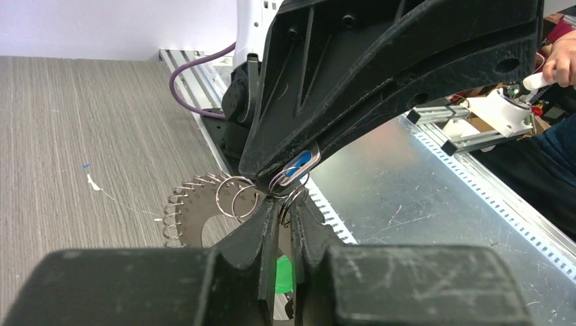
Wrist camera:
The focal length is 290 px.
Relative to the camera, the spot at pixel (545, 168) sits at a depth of 79.1 cm.
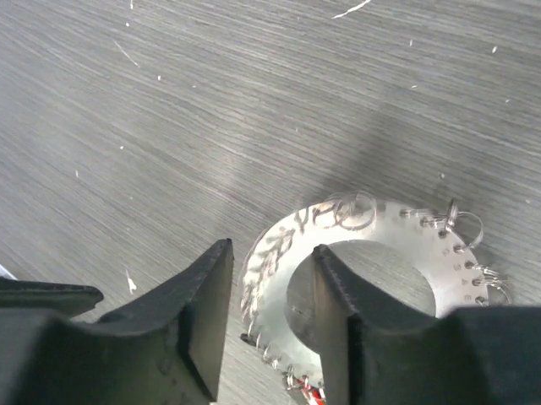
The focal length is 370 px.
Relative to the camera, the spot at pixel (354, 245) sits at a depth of 23.9 cm.
